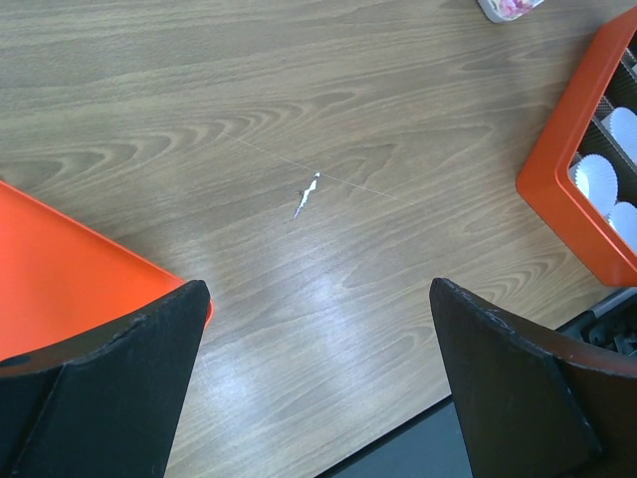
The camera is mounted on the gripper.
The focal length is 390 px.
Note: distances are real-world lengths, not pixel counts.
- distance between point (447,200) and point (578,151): 20.3 cm
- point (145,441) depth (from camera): 9.8 cm
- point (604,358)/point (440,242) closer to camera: point (604,358)
